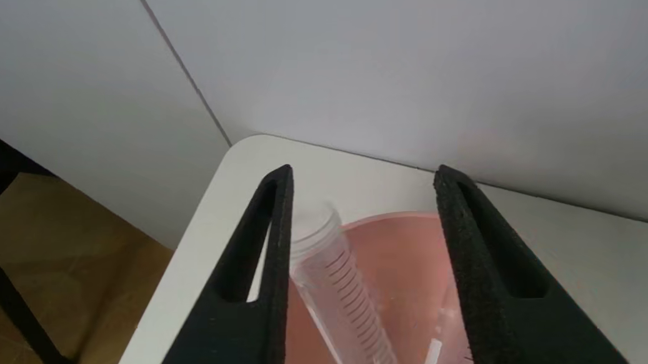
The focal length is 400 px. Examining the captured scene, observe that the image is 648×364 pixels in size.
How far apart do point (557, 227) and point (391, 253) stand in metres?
0.12

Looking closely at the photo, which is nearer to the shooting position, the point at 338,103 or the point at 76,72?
the point at 338,103

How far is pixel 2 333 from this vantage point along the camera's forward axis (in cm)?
107.5

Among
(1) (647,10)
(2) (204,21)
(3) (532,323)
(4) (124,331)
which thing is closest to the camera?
(3) (532,323)

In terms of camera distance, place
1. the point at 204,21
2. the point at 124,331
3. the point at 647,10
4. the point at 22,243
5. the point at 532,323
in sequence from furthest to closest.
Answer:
the point at 22,243 > the point at 124,331 > the point at 204,21 > the point at 647,10 > the point at 532,323

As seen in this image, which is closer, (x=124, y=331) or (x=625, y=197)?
(x=625, y=197)

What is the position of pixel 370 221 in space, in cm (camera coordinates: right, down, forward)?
(2.3, 2.0, 19.9)

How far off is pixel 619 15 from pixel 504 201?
14.6cm

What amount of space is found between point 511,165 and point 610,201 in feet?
0.23

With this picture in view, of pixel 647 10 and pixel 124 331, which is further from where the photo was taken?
pixel 124 331

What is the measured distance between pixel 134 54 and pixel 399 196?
20.3cm

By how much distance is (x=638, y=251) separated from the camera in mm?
245

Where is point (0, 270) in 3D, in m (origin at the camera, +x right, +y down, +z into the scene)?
(-0.591, 0.161, 0.741)

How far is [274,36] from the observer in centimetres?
21.4

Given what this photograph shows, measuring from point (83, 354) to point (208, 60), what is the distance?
1.07m

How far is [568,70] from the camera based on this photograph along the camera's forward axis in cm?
17.5

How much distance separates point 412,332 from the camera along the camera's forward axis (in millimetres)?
230

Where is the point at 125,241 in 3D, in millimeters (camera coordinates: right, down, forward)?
(-561, 169, 1148)

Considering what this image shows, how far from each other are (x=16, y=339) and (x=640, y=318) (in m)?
1.34

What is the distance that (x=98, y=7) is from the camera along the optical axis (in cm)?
23.7

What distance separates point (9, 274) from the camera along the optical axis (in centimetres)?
116.1

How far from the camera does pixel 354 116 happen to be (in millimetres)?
258

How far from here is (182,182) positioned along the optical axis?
491mm
